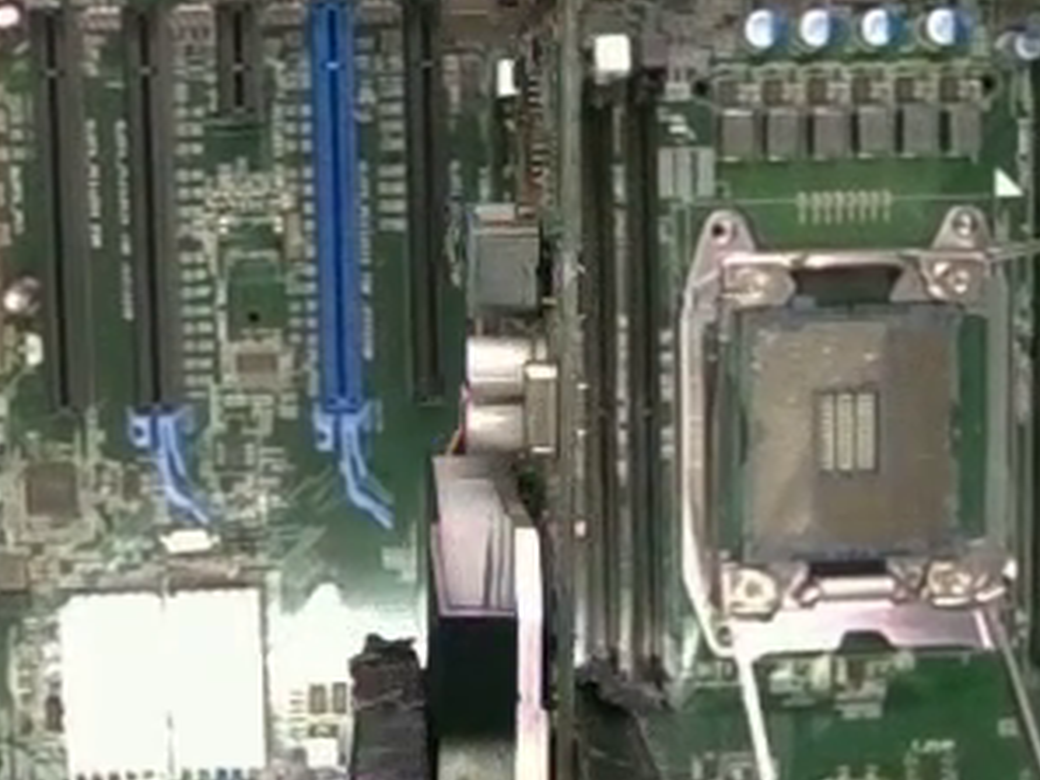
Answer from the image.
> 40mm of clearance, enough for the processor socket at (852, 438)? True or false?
False
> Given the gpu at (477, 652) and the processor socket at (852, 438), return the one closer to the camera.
The gpu
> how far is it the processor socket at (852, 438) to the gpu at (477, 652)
209mm
